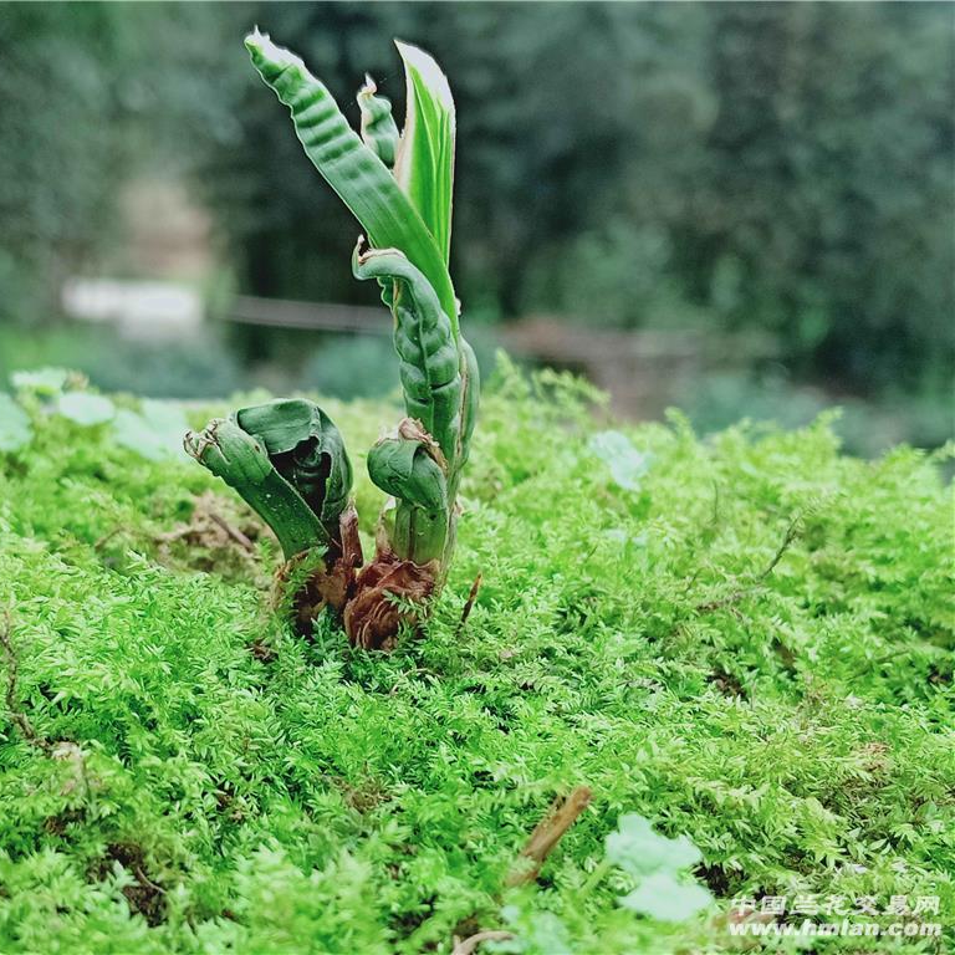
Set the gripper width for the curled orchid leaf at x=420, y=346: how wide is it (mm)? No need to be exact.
Around 6 millimetres.
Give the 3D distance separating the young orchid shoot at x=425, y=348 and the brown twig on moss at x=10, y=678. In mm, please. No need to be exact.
Around 56 millimetres.
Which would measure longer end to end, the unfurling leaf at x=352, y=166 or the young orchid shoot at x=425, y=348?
The young orchid shoot.
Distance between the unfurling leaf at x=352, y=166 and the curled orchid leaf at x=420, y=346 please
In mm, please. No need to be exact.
Around 20 millimetres.
